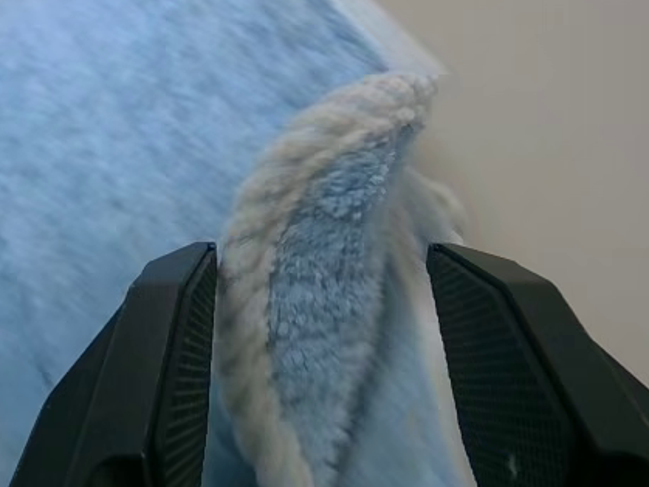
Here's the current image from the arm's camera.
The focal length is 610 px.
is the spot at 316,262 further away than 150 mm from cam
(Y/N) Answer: N
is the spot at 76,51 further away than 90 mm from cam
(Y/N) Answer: Y
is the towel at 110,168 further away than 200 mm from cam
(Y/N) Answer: N
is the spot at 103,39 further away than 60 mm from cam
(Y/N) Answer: Y
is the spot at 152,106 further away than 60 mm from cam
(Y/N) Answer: Y
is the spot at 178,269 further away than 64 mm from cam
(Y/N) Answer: Y
